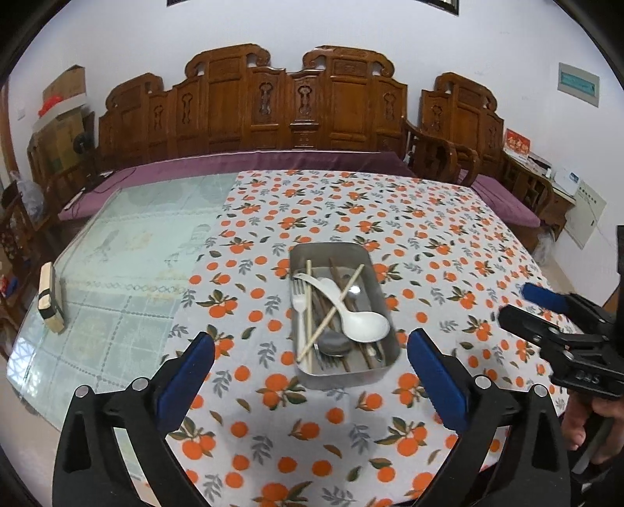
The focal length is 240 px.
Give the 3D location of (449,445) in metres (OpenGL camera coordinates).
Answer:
(0.171, -0.223, -0.196)

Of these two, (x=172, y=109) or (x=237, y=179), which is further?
(x=172, y=109)

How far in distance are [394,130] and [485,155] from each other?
0.719 metres

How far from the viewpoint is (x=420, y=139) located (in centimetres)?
97.8

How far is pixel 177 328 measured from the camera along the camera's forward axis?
307 millimetres

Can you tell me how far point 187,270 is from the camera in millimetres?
399

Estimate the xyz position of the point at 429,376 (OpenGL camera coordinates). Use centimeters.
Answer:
(5.1, -4.8, -8.7)

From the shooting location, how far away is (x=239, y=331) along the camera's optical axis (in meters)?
0.315

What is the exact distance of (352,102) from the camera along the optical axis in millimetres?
1110

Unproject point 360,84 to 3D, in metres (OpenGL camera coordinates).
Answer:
(0.278, 1.022, -1.049)

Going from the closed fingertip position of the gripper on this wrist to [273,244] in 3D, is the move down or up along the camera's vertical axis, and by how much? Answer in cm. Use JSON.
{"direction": "up", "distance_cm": 7.4}

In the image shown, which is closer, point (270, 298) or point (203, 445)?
point (203, 445)

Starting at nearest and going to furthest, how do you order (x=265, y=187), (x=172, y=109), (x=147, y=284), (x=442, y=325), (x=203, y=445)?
1. (x=203, y=445)
2. (x=442, y=325)
3. (x=147, y=284)
4. (x=265, y=187)
5. (x=172, y=109)

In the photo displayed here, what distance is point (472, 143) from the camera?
1184 mm

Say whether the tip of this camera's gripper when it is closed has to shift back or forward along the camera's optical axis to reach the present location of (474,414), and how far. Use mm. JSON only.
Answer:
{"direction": "back", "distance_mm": 79}

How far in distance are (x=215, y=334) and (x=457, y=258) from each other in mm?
481

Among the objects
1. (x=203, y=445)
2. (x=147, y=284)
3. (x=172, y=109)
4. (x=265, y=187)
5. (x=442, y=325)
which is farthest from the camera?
(x=172, y=109)

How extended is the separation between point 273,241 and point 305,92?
1.105m

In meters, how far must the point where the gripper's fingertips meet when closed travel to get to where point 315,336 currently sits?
0.170

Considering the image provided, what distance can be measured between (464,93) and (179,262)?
1751mm

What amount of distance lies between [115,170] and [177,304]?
5.411ft

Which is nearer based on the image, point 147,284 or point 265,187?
point 147,284

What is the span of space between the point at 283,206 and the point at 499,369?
0.552 m

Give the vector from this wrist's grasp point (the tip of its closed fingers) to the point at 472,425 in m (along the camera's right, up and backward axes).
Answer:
(0.048, -0.013, 0.083)

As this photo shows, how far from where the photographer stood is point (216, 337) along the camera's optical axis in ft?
1.001

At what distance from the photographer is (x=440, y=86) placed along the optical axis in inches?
39.78

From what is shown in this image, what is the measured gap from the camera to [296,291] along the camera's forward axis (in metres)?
0.355
